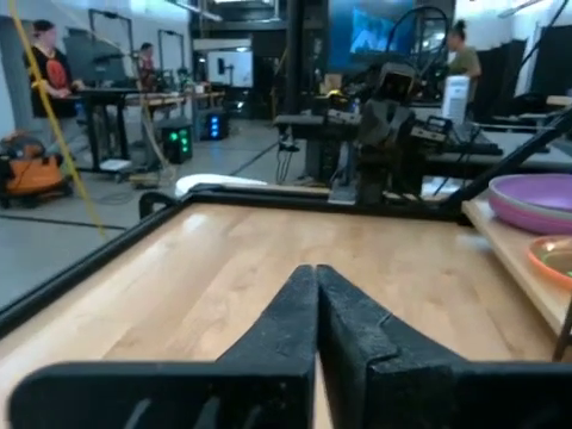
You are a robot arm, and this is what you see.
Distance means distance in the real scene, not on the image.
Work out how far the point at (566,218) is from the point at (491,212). around 134 mm
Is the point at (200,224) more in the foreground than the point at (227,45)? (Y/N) Y
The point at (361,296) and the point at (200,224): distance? around 629 mm
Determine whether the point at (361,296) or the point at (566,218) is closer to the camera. the point at (361,296)
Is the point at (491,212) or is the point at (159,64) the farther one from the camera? the point at (159,64)
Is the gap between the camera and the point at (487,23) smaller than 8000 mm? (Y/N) Y
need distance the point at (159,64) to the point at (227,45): around 878 mm
